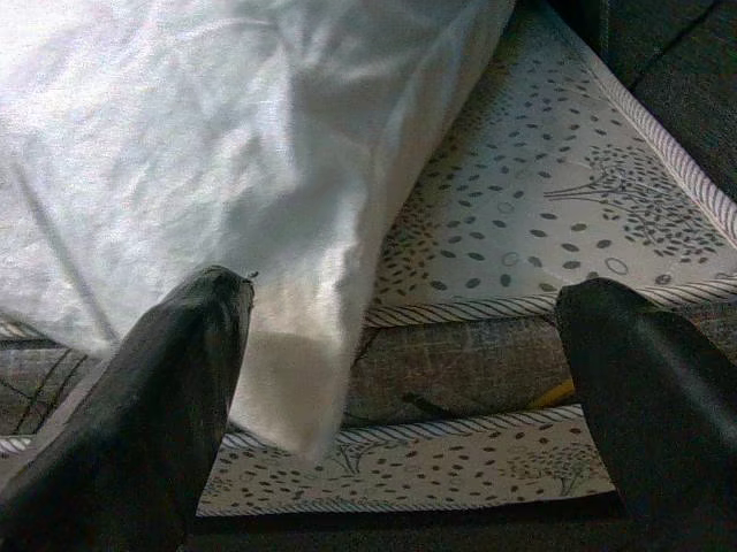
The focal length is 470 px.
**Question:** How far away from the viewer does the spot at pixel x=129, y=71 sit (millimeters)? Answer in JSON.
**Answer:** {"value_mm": 124}

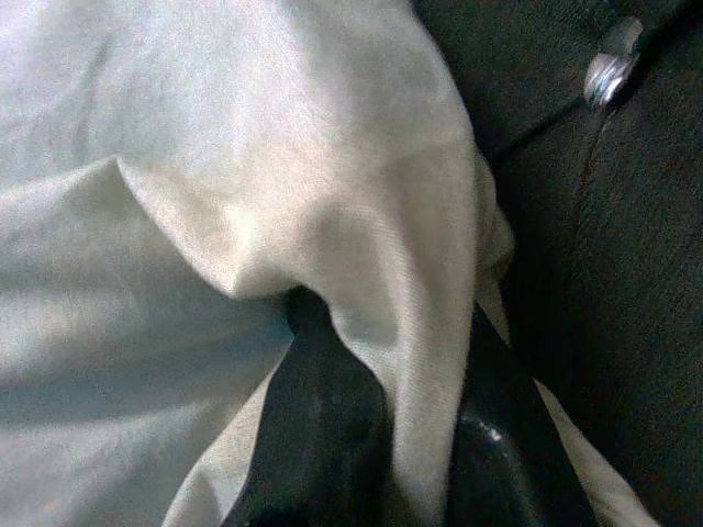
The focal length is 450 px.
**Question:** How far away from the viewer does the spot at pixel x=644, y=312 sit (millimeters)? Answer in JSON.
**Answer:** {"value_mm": 88}

